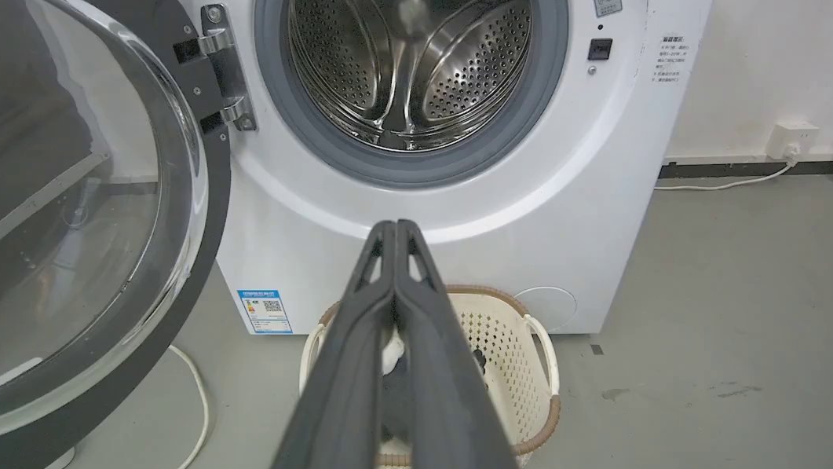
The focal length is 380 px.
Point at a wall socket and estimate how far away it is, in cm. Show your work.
Pixel: (794, 131)
Opposite edges: (769, 140), (815, 140)
Size in the image = 815 - 769 = 46 px
Physical size ≈ 11.1 cm
Distance = focal length * physical size / size in the image = 380 * 11.1 / 46 = 91.7 cm
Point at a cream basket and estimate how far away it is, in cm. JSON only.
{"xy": [498, 324], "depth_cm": 56.6}
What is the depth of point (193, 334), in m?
0.719
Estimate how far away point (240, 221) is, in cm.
52.7
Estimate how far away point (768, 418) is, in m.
0.522
